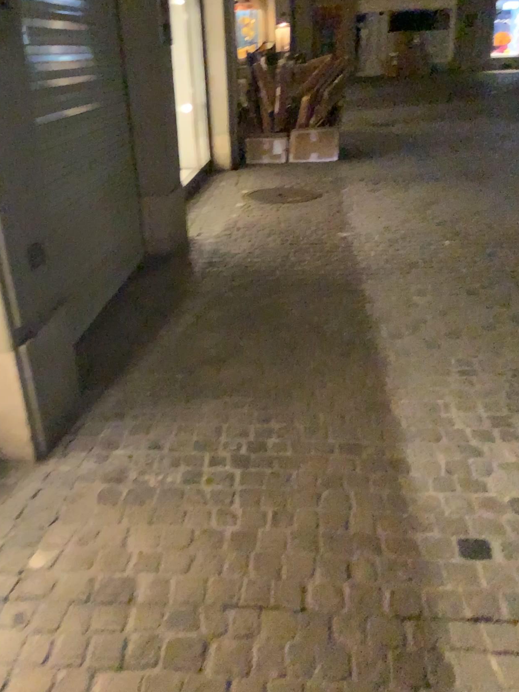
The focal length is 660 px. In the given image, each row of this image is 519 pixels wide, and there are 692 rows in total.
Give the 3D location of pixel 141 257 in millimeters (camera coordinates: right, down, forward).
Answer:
(-811, -609, 4508)

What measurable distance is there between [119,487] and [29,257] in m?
1.01

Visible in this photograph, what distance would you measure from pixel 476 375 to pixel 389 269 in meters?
1.52

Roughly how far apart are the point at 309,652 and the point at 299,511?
0.54m

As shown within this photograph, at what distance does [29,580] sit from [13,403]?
0.64 metres

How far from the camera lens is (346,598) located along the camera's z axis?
5.79 feet

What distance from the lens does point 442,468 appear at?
232 cm

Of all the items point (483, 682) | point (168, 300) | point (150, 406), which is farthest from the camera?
point (168, 300)

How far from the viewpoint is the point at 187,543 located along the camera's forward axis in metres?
1.97

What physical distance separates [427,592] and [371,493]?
0.45 metres

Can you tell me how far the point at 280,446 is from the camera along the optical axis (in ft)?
8.05

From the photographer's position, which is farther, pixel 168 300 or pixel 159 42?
pixel 159 42

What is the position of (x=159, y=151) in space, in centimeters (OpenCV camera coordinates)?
(-67, -131, 443)

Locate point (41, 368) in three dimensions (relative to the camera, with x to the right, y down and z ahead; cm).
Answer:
(-81, 9, 244)

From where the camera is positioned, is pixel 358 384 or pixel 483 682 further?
pixel 358 384

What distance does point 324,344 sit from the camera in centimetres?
329

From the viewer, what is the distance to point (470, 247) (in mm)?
4741

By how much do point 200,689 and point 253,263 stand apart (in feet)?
10.8

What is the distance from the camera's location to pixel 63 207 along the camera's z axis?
10.5 ft

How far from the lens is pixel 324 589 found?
180 centimetres

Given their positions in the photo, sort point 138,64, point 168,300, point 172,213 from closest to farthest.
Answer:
point 168,300 < point 138,64 < point 172,213

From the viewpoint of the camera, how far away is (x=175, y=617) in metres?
1.71

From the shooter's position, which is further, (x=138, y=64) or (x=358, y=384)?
(x=138, y=64)
